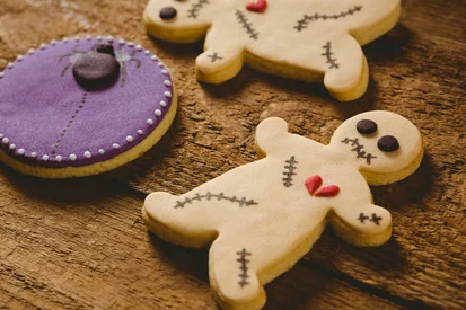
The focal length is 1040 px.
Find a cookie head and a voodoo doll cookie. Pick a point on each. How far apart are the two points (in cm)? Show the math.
Cookie head: at (380, 145), depth ≈ 33.6 cm
Voodoo doll cookie: at (288, 201), depth ≈ 32.7 cm
Difference across the image ≈ 3.6 cm
Depth difference = 33.6 - 32.7 = 0.9 cm
Total distance = √(difference across the image² + depth difference²) = √(3.6² + 0.9²) = 3.7 cm
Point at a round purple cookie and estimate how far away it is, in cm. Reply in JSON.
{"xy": [78, 106], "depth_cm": 36.5}
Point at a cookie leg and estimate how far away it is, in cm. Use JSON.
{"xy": [235, 276], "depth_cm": 31.2}
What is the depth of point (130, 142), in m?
0.351
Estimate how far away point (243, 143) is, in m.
0.358
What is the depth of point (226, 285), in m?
0.311
